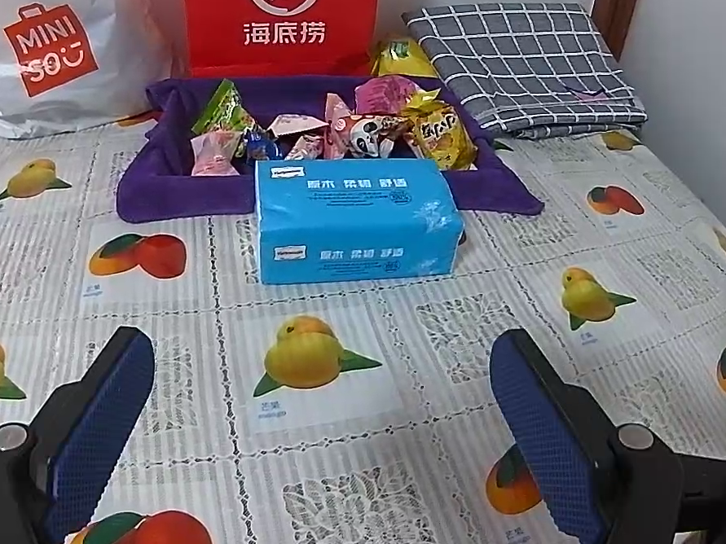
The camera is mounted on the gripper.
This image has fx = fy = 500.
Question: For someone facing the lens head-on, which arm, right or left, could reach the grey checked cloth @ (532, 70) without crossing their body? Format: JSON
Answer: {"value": "left"}

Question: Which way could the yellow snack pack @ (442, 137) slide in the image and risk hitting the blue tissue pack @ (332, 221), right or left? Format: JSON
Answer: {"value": "left"}

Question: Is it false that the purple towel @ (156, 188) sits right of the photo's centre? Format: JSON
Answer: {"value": "yes"}

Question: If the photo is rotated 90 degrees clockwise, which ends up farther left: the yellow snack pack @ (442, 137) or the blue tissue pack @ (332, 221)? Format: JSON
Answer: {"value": "the blue tissue pack"}

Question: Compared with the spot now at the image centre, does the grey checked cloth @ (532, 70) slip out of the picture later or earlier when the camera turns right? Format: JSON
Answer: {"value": "later"}

